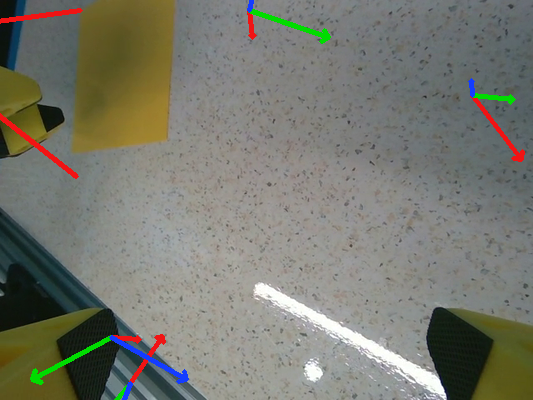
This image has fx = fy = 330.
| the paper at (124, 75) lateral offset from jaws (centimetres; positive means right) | -16.4 |
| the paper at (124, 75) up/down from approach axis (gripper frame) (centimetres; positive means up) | +4.0 |
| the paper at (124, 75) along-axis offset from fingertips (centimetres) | 32.1 |
